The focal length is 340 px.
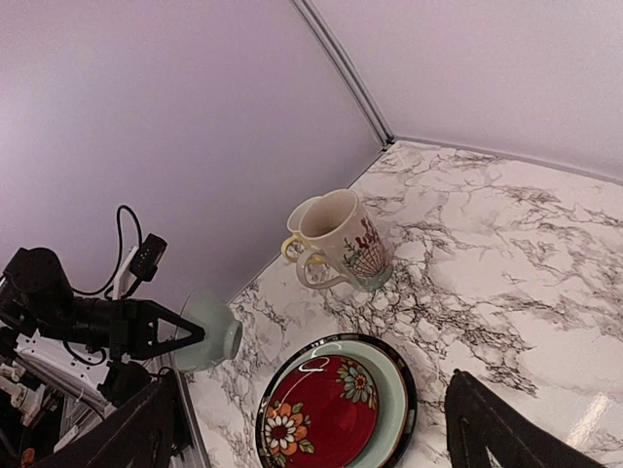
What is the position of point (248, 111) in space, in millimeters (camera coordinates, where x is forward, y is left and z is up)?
(665, 114, 251)

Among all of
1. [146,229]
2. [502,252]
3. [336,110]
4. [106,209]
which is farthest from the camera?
[336,110]

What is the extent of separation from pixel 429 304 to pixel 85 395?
82.4 cm

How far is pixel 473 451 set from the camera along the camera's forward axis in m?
0.075

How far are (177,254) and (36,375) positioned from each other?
0.496 m

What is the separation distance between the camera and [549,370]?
264 millimetres

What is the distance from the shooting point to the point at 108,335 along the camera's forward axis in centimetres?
32.0

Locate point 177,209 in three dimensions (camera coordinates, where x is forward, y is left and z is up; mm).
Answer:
(655, 257, 46)

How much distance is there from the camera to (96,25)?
1.541 feet

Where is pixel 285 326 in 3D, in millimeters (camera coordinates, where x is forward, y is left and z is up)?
(551, 29, -158)

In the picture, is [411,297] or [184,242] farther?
[184,242]

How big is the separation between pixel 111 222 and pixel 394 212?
1.804 feet

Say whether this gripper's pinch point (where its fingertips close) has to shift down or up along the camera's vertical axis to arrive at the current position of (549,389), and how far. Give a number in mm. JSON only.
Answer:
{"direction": "down", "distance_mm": 108}

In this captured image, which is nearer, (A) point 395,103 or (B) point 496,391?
(B) point 496,391

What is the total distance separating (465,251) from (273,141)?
459mm

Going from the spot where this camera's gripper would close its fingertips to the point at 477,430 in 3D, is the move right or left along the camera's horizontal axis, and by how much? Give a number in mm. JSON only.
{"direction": "right", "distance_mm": 46}

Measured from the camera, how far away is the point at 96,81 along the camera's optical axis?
50.7cm

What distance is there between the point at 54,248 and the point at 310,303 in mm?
522

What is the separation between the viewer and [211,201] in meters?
0.685

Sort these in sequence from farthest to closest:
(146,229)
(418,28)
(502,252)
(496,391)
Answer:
(146,229), (418,28), (502,252), (496,391)

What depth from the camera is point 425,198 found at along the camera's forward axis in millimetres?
565

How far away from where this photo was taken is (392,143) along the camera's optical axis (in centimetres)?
81.0

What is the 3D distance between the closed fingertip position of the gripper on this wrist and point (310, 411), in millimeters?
328

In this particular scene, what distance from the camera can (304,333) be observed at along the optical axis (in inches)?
20.25

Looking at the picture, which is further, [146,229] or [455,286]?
[146,229]

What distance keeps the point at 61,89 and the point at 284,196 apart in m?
0.533

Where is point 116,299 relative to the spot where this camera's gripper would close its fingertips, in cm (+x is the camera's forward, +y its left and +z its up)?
(23.3, 20.8, -2.3)
